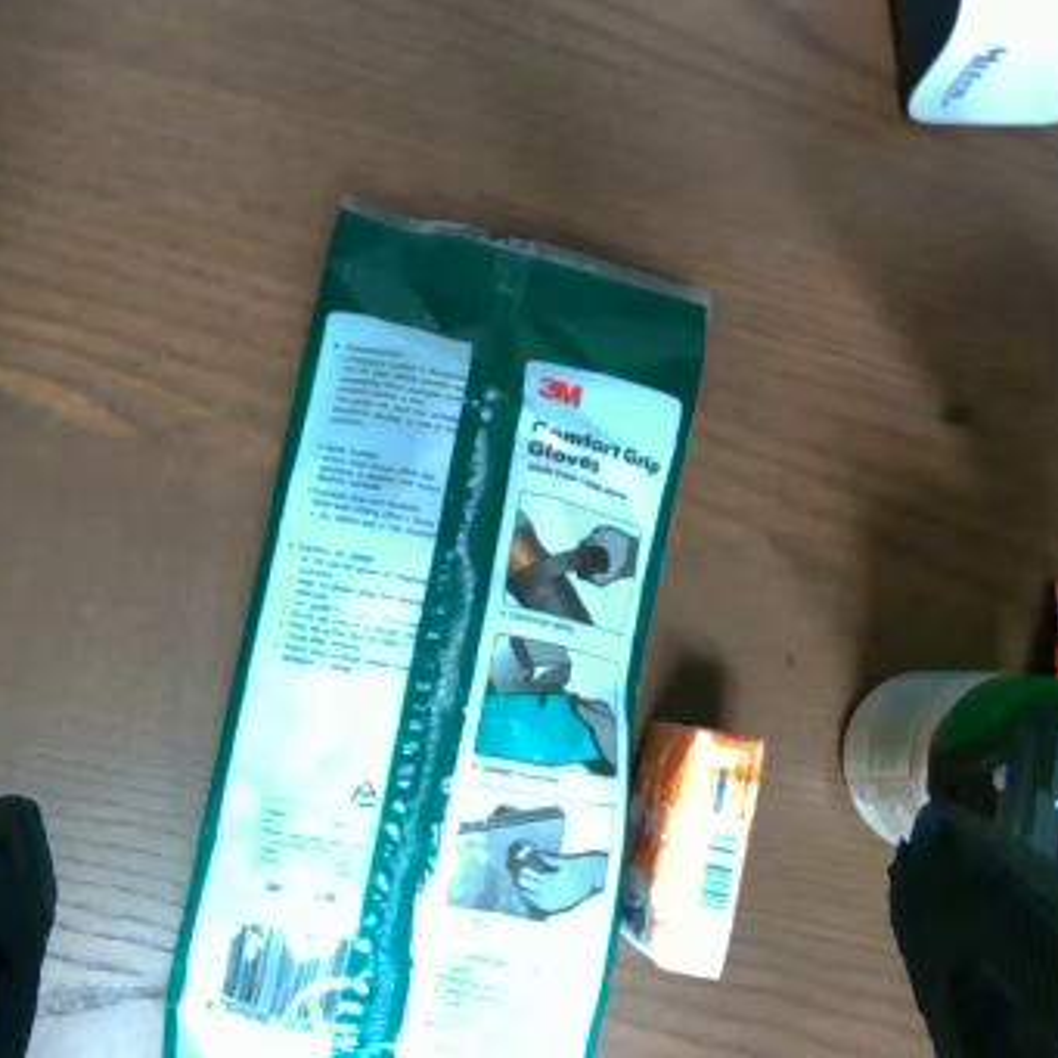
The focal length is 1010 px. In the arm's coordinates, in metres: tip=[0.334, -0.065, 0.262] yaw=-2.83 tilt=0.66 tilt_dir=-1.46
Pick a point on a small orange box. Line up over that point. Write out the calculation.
Small orange box: pixel (696, 764)
Where the gripper would land: (351, 741)
Offset right in the image ≈ 0.110 m
Offset up in the image ≈ -0.006 m
Image right, in the arm's axes = (cos(yaw), sin(yaw)) = (cos(-2.83), sin(-2.83)) = (-0.952, -0.307)
Image up, in the arm's axes = (-sin(yaw), cos(yaw)) = (0.307, -0.952)
Move = offset right * image right + offset up * image up = 0.110 * (-0.952, -0.307) + (-0.006) * (0.307, -0.952) = (-0.107, -0.028) m
New position = tip + move = (0.334, -0.065) + (-0.107, -0.028) = (0.227, -0.093) m
Distance to move = sqrt((-0.107)^2 + (-0.028)^2) = 0.111 m
Lined up before moving (within 0.02 m)? 0.111 >= 0.02, so no
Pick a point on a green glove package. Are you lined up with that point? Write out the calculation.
Green glove package: pixel (401, 913)
Where the gripper would land: (351, 741)
Offset right in the image ≈ 0.017 m
Offset up in the image ≈ -0.052 m
Image right, in the arm's axes = (cos(yaw), sin(yaw)) = (cos(-2.83), sin(-2.83)) = (-0.952, -0.307)
Image up, in the arm's axes = (-sin(yaw), cos(yaw)) = (0.307, -0.952)
Move = offset right * image right + offset up * image up = 0.017 * (-0.952, -0.307) + (-0.052) * (0.307, -0.952) = (-0.032, 0.044) m
New position = tip + move = (0.334, -0.065) + (-0.032, 0.044) = (0.302, -0.021) m
Distance to move = sqrt((-0.032)^2 + 0.044^2) = 0.054 m
Lined up (within 0.02 m)? 0.054 >= 0.02, so no
